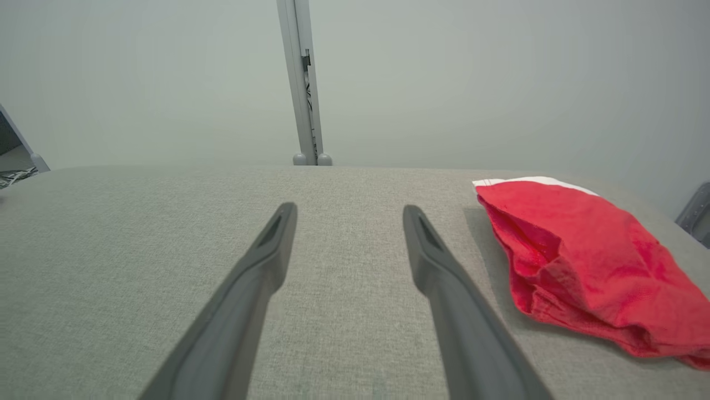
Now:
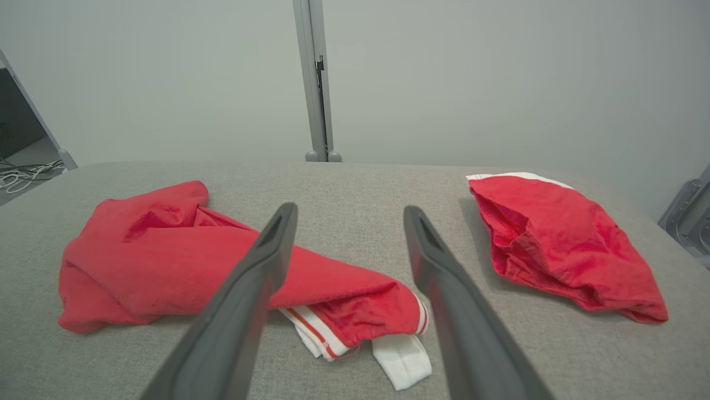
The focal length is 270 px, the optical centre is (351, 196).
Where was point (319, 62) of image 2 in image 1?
[305, 57]
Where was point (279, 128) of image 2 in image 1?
[264, 130]
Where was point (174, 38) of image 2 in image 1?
[148, 33]
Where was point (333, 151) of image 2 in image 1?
[322, 154]
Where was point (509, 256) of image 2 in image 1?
[535, 289]
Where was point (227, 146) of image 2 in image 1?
[208, 150]
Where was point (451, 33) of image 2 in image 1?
[448, 24]
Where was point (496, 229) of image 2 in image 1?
[516, 251]
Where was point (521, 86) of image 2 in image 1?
[525, 83]
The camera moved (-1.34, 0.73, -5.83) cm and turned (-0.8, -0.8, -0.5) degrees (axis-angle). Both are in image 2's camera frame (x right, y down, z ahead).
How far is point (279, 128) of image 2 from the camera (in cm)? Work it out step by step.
Match in image 1: (264, 130)
Lens distortion: small
With the camera's turn undone = (264, 130) rotated by (0.8, 0.8, 0.5) degrees = (268, 126)
Disparity in x = 268 - 279 = -11 px
Pixels from centre = 268 - 351 = -83 px
Depth = (focal length × move right - pixels from centre × move ahead) / disparity = (270 × (-1.34) - (-83) × (-5.83)) / (-11) = (-361.8 - 483.89) / (-11) = -845.69 / (-11) = 76.9 cm
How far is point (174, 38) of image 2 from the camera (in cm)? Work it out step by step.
Match in image 1: (148, 33)
Lens distortion: too large to triangulate
Depth by eye ≈ 67.1 cm
